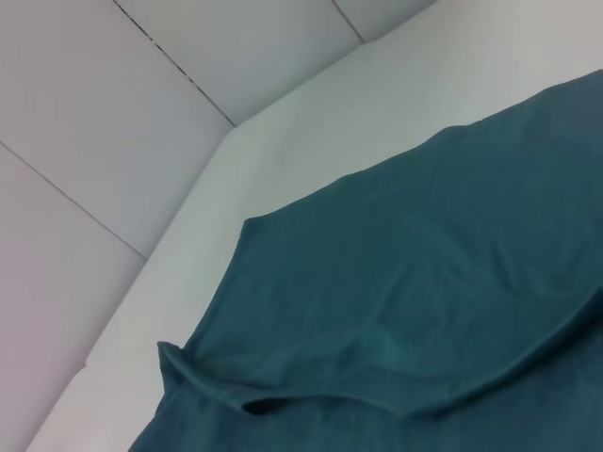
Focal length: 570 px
Operator: Work out how far pixel <549, 368> is from the camera's viewpoint. [millimetres] No need to be exact.
Robot: 326 mm.
Operator: Work out how far the white panelled wall located at <142, 141> is from the camera's viewpoint. [millimetres] No need to be exact.
Robot: 1080 mm.
Operator: Work out how far the shirt located at <424, 283> is from the camera's viewpoint. [millimetres] No need to be exact.
Robot: 450 mm.
Operator: Work out how far pixel <533, 244> is from the camera's viewpoint. [millimetres] No need to be exact.
Robot: 398 mm.
Operator: Work out how far pixel <395, 338> is from the camera's viewpoint. [millimetres] No need to be exact.
Robot: 431 mm.
Operator: Work out how far pixel <80, 119> is from the camera's viewpoint. [millimetres] No need to be exact.
Robot: 1002 mm.
Operator: How far is the shirt located at <424, 283> away from pixel <533, 244> in millimetres? No need to be exact.
Robot: 89 mm
Operator: Which of the two, pixel <157, 234> or pixel <557, 249>, is further from the camera?
Robot: Pixel <157, 234>, it's more distant.
